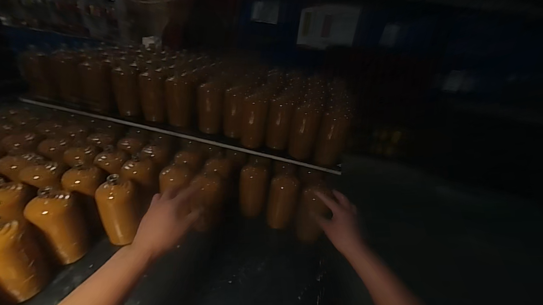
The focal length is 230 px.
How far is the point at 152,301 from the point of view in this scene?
1.640ft

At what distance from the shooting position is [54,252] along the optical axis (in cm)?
52.6

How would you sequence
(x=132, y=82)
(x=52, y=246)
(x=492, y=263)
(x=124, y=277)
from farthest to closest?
(x=132, y=82) → (x=52, y=246) → (x=492, y=263) → (x=124, y=277)

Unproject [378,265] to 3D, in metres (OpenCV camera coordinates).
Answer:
(0.178, 0.189, 0.390)

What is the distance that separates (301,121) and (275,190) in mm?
226

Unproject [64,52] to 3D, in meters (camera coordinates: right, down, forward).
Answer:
(-0.782, -0.378, 0.889)

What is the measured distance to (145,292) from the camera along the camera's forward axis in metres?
0.520

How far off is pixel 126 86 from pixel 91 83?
14.3 centimetres

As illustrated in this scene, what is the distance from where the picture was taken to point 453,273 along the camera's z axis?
43.8cm

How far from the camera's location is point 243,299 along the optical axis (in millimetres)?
531

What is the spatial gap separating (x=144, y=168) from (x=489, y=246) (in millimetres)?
756

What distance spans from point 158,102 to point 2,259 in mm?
550

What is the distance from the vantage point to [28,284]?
19.10 inches

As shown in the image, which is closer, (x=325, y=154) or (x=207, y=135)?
(x=325, y=154)

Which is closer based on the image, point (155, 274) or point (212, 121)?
point (155, 274)

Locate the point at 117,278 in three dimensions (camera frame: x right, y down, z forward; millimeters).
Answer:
(-202, 166, 309)

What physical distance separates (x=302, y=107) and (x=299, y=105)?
20 millimetres

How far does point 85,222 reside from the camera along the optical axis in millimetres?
585

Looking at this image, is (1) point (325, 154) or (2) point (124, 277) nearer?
(2) point (124, 277)

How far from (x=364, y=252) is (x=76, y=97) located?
1.072 metres

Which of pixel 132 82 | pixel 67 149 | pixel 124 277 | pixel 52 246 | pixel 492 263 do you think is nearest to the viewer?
pixel 124 277

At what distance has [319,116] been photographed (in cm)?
70.6

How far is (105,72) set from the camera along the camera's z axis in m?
0.823
